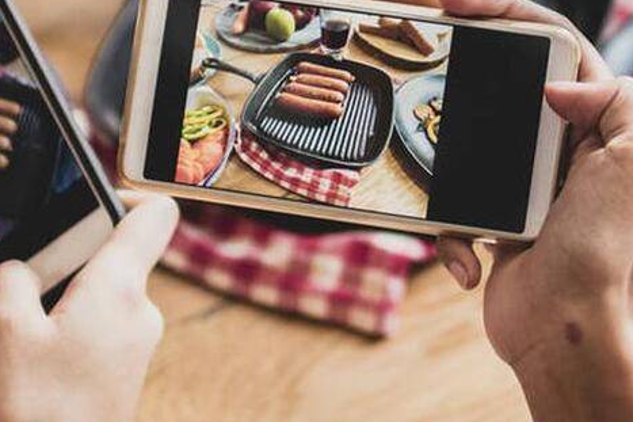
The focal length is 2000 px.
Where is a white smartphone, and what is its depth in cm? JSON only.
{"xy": [342, 107], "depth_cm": 78.2}
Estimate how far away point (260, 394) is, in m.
0.883
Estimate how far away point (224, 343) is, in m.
0.902
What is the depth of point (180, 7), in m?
0.784
